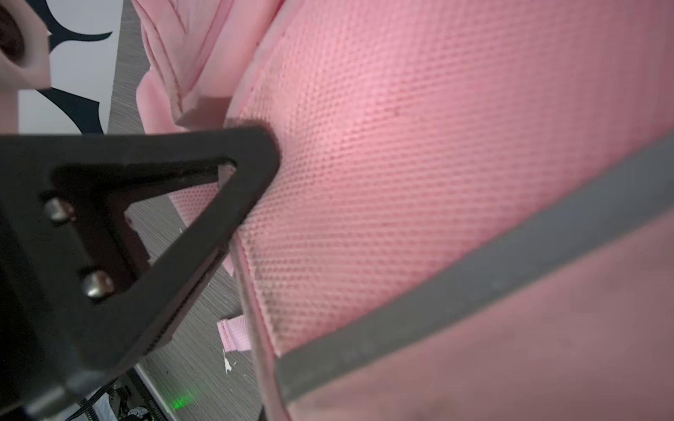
farthest of point (173,420) and point (61,255)	point (173,420)
depth of point (219,380)	23.9 centimetres
point (374,105) to the large pink fabric backpack at (433,148) dist	1.6 centimetres
the large pink fabric backpack at (433,148) distance from viewpoint	6.2 centimetres
camera depth of point (82,114)	38.7 centimetres
estimated 3D distance, point (219,380) to point (82,114)	42.0 centimetres
point (374,105) z distance from camera	6.7 centimetres
point (84,391) camera range	5.8 centimetres
